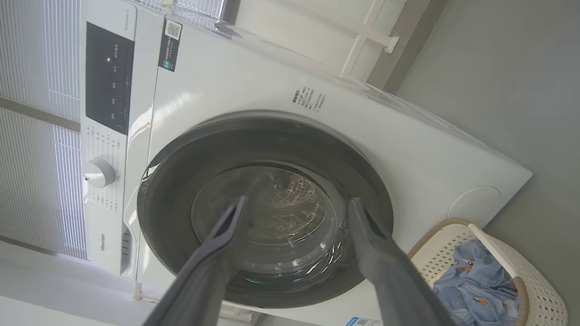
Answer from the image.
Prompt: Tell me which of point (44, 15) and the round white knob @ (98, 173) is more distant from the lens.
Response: Point (44, 15).

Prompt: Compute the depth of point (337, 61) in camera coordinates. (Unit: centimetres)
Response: Approximately 127.7 cm.

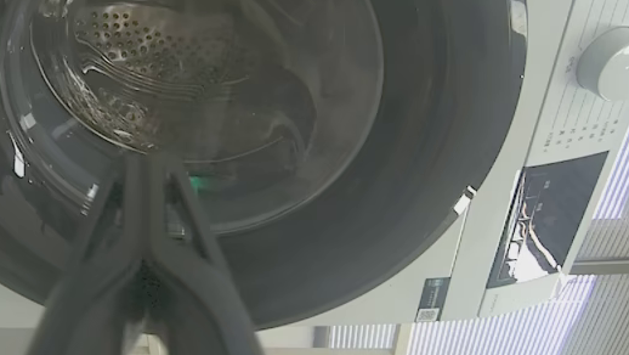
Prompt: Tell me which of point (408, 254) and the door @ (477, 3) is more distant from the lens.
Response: Point (408, 254).

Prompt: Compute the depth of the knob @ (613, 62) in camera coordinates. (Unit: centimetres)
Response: Approximately 49.6 cm.

